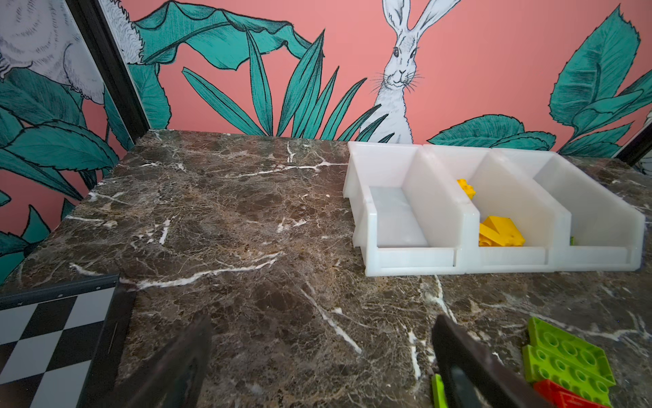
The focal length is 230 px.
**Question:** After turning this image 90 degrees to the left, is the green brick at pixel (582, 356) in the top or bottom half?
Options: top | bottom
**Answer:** top

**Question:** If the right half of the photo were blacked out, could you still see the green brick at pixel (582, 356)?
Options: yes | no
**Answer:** no

